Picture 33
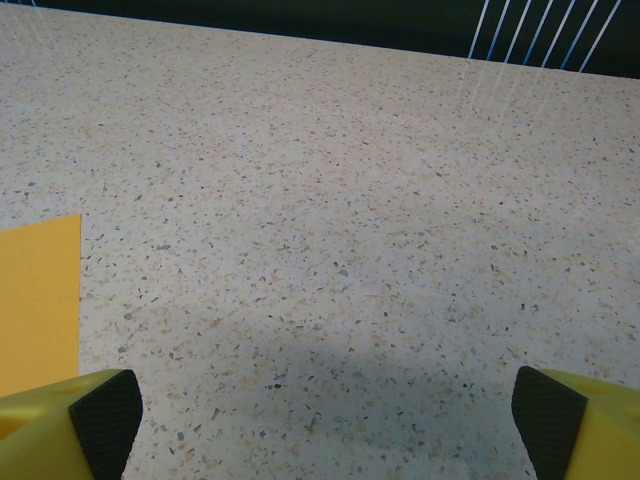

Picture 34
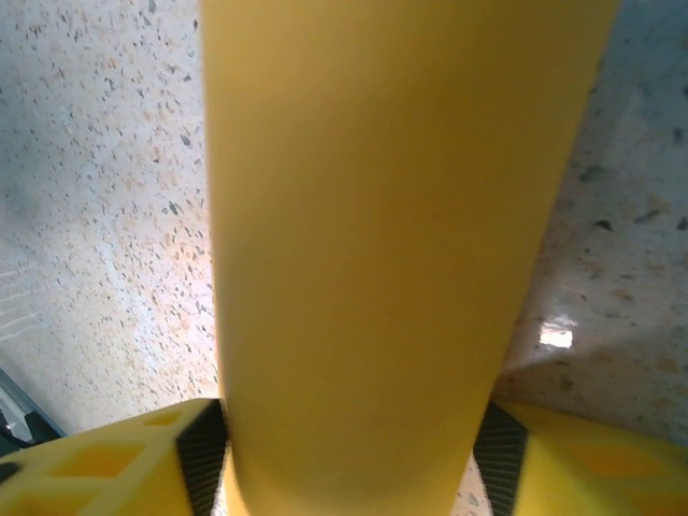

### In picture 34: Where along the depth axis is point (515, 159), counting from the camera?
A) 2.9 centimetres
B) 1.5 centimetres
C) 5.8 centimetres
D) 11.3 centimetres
C) 5.8 centimetres

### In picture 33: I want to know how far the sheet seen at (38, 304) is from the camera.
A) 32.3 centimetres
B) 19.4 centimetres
B) 19.4 centimetres

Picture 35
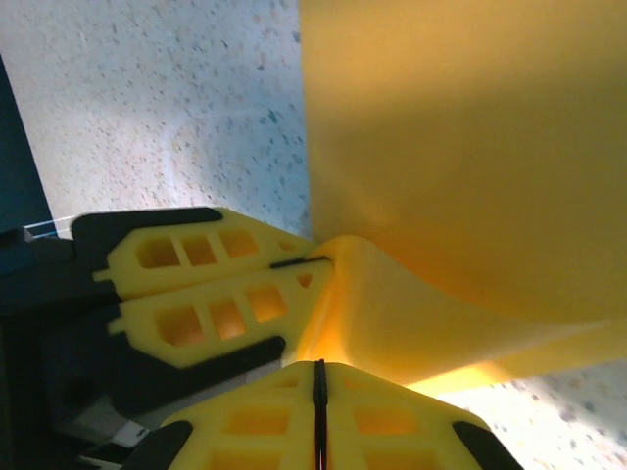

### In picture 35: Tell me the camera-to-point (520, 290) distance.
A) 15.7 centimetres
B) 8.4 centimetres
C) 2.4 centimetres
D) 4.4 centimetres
B) 8.4 centimetres

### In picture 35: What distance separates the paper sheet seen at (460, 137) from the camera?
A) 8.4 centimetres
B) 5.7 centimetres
A) 8.4 centimetres

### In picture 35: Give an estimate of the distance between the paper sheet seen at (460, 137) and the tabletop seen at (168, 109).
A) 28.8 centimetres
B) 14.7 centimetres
B) 14.7 centimetres

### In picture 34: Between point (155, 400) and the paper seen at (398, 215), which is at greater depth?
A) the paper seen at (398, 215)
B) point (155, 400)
B) point (155, 400)

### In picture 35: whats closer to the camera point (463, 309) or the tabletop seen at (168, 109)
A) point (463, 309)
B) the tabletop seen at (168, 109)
A) point (463, 309)

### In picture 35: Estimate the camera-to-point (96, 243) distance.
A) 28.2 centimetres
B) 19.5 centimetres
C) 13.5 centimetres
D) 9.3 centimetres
D) 9.3 centimetres

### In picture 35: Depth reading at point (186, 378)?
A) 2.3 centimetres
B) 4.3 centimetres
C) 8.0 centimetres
C) 8.0 centimetres

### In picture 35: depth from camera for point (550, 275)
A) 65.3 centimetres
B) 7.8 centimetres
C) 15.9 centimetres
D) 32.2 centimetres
B) 7.8 centimetres

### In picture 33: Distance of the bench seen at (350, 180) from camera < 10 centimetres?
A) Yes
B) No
B) No

